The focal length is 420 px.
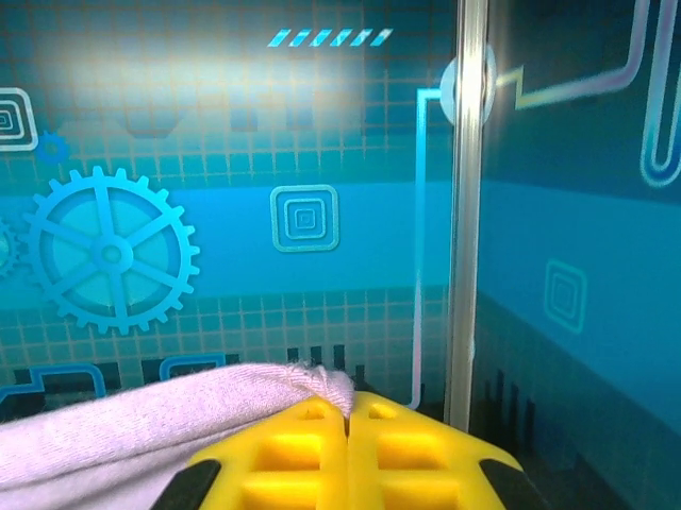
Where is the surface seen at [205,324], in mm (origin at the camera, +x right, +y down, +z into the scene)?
(-242, 116, 739)

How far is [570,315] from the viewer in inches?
18.77

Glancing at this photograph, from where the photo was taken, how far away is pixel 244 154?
67.6 centimetres

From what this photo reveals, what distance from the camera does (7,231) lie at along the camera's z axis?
2.180ft

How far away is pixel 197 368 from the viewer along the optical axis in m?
0.756

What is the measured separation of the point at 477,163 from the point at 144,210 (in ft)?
1.809

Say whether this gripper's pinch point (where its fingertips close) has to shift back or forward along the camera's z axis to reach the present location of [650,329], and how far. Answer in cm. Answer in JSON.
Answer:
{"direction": "forward", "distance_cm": 27.3}

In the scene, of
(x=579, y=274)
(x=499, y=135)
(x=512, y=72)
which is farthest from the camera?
(x=499, y=135)

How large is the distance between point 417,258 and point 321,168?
0.232 m

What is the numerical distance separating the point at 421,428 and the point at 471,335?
726 millimetres

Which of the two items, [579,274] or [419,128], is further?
[419,128]

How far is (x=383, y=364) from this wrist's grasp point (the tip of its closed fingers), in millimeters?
722

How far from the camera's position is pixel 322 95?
2.186 ft

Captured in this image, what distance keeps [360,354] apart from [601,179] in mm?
505

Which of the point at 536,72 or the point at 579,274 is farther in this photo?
the point at 536,72

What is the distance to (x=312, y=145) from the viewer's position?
2.242ft

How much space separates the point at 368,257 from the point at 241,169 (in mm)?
263

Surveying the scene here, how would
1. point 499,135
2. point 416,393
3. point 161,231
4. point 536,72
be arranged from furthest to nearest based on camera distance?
point 416,393 → point 161,231 → point 499,135 → point 536,72

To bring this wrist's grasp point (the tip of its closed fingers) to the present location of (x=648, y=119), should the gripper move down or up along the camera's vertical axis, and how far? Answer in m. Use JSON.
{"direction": "up", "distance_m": 0.154}

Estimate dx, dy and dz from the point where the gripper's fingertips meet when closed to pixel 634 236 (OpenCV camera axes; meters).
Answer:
(0.265, -0.056, 0.282)

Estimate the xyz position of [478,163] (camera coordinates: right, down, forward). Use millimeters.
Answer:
(222, -157, 678)

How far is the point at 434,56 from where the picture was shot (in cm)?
66.8

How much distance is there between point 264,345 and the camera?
759mm

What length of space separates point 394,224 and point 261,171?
243mm

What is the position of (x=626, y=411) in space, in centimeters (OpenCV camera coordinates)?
(27.7, 14.9, 40.2)

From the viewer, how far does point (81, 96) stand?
2.065 ft

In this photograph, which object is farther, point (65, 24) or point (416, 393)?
point (416, 393)
